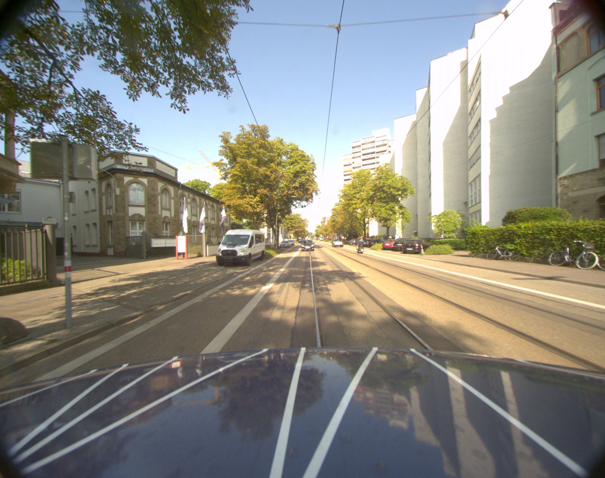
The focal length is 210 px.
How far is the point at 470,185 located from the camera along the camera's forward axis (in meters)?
26.0

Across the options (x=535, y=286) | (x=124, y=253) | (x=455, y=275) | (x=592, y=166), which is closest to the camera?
(x=535, y=286)

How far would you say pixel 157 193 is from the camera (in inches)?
818

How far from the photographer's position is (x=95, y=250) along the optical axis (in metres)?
21.9

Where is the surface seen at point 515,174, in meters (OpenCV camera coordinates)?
(20.00, -6.33, 20.04)

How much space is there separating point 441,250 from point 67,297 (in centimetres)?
2228

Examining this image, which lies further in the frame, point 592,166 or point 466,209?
point 466,209

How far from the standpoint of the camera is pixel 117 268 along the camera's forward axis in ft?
39.9

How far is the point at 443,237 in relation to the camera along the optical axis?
2884 centimetres

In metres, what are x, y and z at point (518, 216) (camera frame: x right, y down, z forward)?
(12.64, -1.48, 12.47)

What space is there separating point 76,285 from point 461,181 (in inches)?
1437

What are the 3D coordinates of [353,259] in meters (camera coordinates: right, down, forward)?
(3.72, 1.35, 16.02)

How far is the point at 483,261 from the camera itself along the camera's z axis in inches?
513

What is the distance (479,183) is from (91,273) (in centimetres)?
3256

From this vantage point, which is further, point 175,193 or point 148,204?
point 175,193

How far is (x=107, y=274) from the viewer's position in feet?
33.6

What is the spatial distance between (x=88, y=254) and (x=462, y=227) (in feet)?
138

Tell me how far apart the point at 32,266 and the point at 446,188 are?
120 ft

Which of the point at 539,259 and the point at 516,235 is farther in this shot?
the point at 516,235

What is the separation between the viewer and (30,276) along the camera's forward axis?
734cm

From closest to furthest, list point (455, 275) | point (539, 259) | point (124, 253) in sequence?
point (455, 275)
point (539, 259)
point (124, 253)

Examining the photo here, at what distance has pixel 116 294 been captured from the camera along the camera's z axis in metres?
7.00

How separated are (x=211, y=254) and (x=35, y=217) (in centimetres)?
2435
